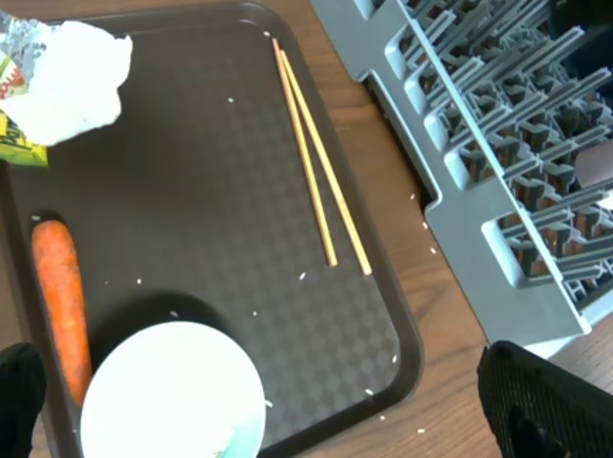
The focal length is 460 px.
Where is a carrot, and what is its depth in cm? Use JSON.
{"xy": [51, 238], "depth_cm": 33.1}
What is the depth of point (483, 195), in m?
0.398
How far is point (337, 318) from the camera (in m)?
0.403
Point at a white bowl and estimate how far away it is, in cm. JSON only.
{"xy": [173, 400], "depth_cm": 33.2}
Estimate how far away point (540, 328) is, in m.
0.390
